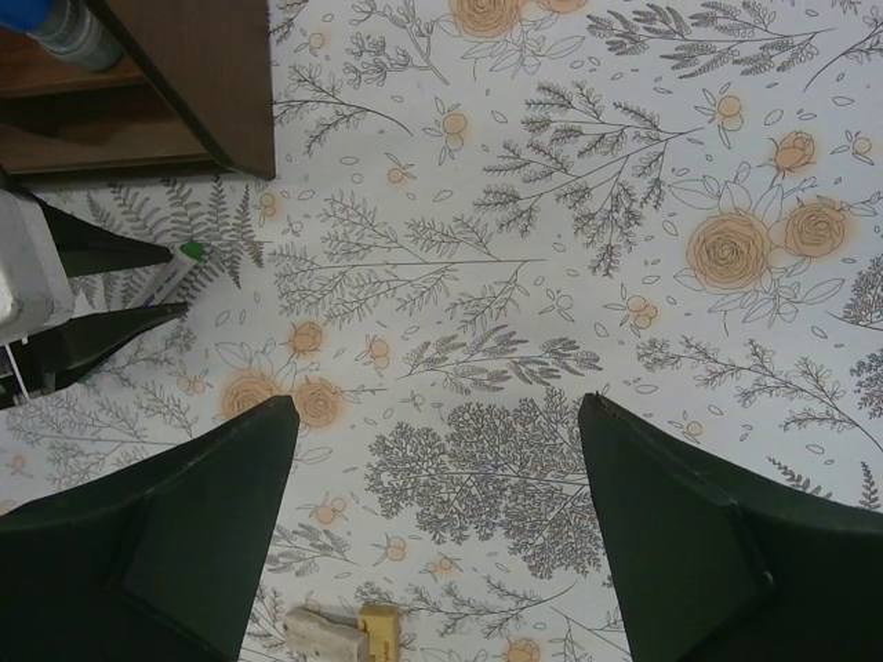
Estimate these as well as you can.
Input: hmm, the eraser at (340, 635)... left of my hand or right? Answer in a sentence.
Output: To grasp the eraser at (340, 635), the jaws have to slide left.
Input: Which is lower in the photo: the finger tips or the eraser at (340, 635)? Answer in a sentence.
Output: The eraser at (340, 635) is lower in the photo.
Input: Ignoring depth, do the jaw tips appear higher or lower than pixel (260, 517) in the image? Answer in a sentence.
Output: The jaw tips are higher in the image.
